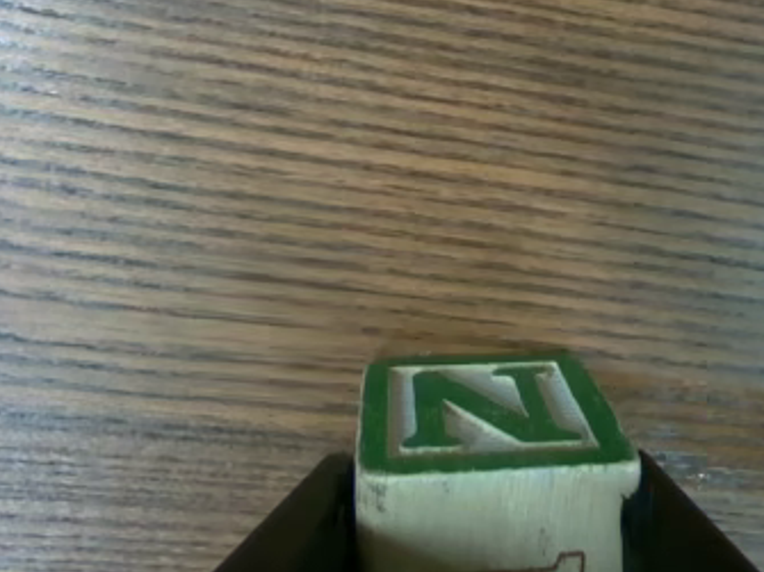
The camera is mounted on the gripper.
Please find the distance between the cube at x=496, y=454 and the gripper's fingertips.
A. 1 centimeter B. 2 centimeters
B
